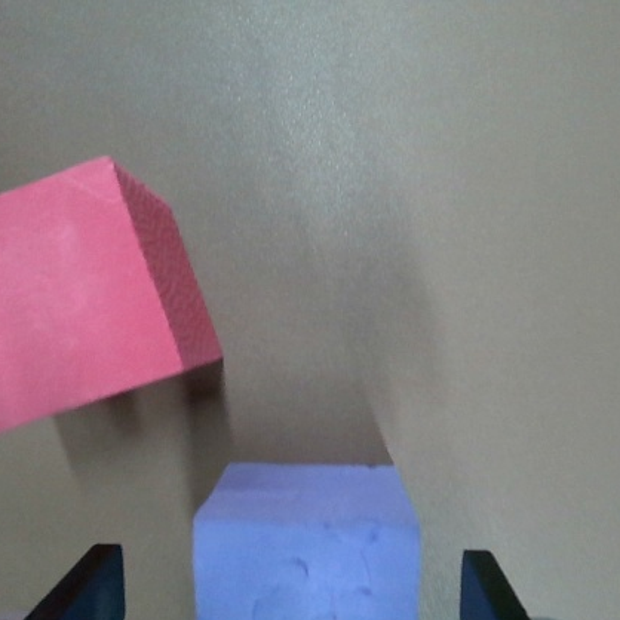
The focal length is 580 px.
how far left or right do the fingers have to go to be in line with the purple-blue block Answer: 4 mm right
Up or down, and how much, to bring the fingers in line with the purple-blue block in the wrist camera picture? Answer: 12 mm up
